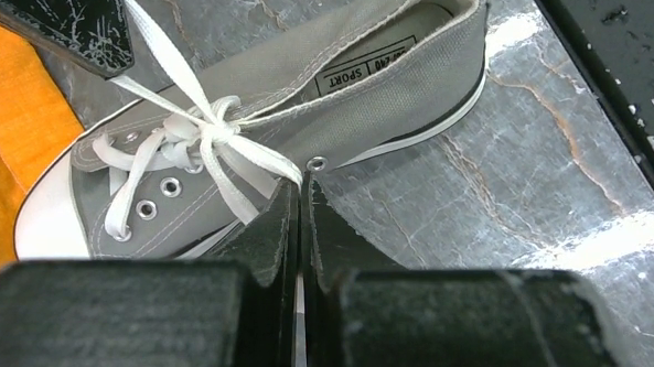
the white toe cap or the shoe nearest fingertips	The shoe
